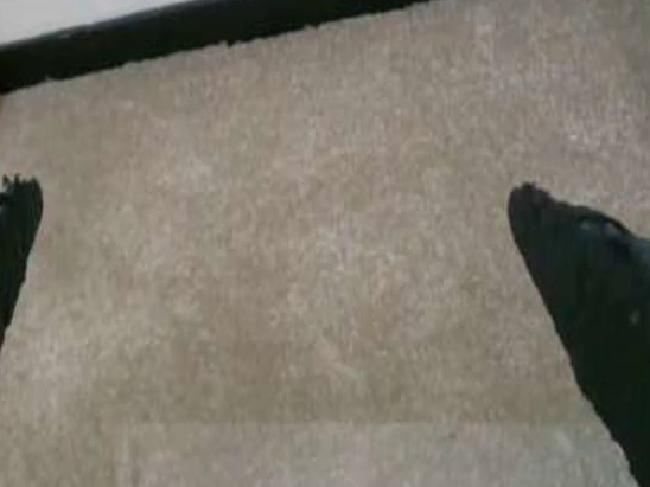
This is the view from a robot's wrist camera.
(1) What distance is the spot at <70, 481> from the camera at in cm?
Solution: 42.3cm
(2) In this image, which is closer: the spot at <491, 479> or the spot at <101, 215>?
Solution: The spot at <491, 479>
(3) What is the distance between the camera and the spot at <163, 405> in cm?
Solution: 44.3cm
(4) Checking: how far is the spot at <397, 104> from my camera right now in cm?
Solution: 56.4cm
